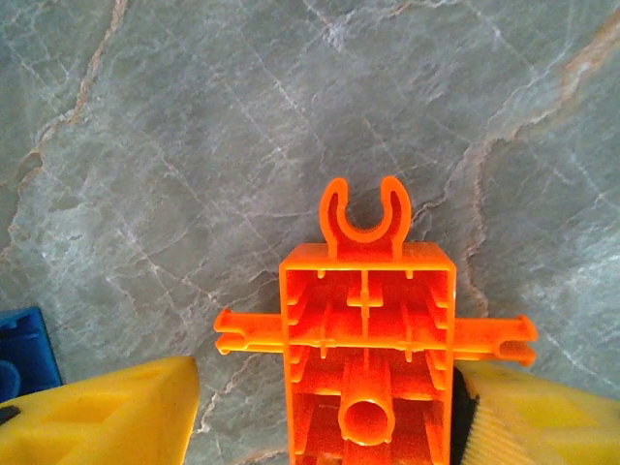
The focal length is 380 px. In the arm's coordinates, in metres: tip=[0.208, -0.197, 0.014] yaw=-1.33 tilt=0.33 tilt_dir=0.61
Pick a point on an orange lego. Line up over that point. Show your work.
Orange lego: pixel (368, 334)
Going straight down, the gripper lands at: (310, 374)
Error right in the image ≈ 0.014 m
Error up in the image ≈ 0.018 m
Image right, in the arm's axes = (cos(yaw), sin(yaw)) = (cos(-1.33), sin(-1.33)) = (0.238, -0.971)
Image up, in the arm's axes = (-sin(yaw), cos(yaw)) = (0.971, 0.238)
Move = error right × image right + error up × image up = 0.014 × (0.238, -0.971) + 0.018 × (0.971, 0.238) = (0.021, -0.009) m
Goal = tip + move = (0.208, -0.197) + (0.021, -0.009) = (0.229, -0.206) m
Distance to move = √(0.021² + (-0.009)²) = 0.023 m
Already lined up (within 0.02 m)? 0.023 ≥ 0.02, so no
